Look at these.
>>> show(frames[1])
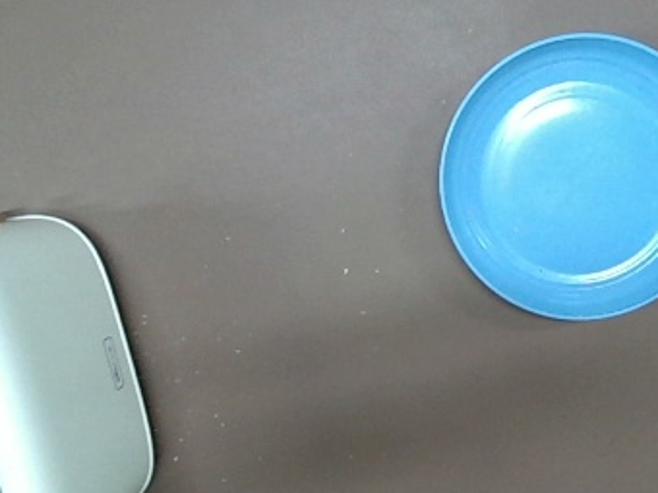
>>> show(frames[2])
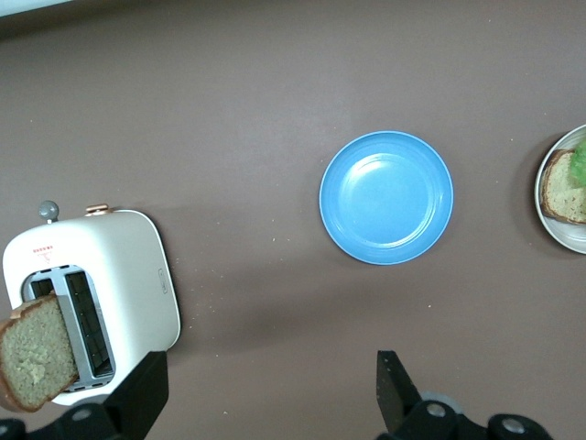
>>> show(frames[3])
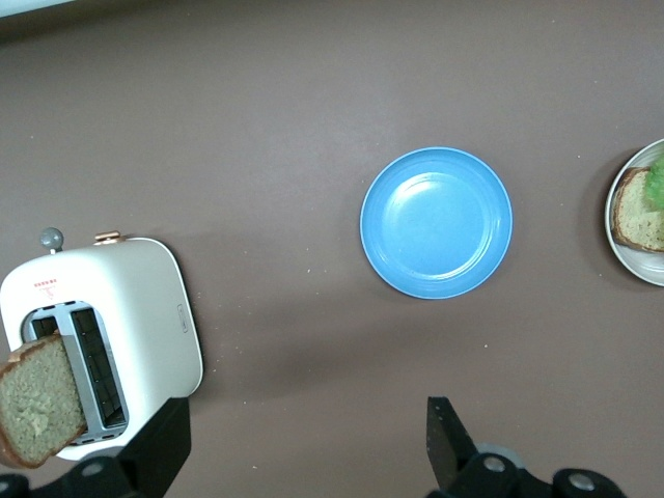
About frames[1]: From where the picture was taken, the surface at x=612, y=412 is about 54.4 centimeters away.
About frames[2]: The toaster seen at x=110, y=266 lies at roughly 41.0 centimeters from the camera.
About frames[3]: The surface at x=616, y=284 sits 55.0 centimeters from the camera.
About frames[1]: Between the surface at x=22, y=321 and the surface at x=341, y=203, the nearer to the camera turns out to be the surface at x=22, y=321.
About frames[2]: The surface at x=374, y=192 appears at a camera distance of 53.9 centimeters.
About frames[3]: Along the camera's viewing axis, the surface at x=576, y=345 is 56.0 centimeters out.
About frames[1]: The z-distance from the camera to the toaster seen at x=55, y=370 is 46.4 centimeters.
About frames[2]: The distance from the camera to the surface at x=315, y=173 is 54.8 centimeters.
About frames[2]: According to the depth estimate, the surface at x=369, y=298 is 56.4 centimeters from the camera.
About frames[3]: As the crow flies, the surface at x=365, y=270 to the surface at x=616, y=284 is 34.7 centimeters.
